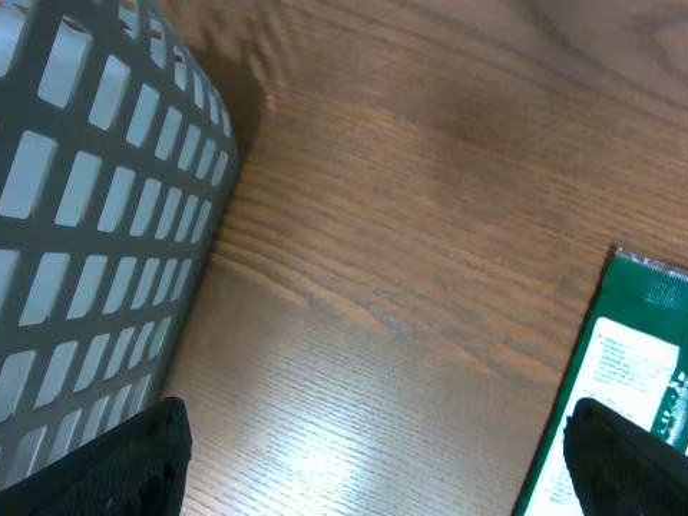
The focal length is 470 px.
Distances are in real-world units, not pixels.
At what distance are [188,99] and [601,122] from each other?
0.834ft

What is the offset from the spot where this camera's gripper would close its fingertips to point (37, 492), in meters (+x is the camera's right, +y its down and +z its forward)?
(-0.044, -0.004, -0.034)

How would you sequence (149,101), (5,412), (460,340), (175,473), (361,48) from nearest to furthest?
1. (175,473)
2. (5,412)
3. (149,101)
4. (460,340)
5. (361,48)

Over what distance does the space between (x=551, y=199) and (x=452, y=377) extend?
13.4 centimetres

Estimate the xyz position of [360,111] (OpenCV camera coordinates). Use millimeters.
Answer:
(12, -102, 324)

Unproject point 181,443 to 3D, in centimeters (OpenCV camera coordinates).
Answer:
(-3.3, 3.8, 9.6)

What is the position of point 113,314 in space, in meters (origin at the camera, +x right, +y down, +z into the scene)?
(-0.105, 0.026, 0.220)

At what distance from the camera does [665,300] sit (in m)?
0.275

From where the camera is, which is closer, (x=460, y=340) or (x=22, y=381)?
(x=22, y=381)

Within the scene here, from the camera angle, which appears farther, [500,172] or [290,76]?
[290,76]

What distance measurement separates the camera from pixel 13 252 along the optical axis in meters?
0.149

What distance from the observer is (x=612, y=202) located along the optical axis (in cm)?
29.2

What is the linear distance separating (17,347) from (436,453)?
9.43 inches

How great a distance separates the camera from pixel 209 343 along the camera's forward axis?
331 mm

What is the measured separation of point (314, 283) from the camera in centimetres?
32.2

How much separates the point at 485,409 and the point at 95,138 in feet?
0.858

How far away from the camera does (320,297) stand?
32.0cm

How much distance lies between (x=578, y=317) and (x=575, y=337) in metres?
0.013

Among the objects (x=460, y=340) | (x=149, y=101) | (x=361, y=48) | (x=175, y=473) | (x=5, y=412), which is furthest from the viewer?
(x=361, y=48)

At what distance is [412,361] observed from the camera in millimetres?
307

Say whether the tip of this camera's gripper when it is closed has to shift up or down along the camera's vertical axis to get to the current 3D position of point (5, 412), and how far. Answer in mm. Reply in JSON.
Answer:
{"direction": "down", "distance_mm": 20}

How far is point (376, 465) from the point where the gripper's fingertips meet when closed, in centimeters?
23.6

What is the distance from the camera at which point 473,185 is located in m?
0.308

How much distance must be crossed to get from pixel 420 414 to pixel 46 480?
0.875 ft

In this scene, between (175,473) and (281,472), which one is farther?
(281,472)

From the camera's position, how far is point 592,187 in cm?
29.4

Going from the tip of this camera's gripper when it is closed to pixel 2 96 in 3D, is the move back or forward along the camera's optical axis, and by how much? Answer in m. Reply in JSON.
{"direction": "forward", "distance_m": 0.034}
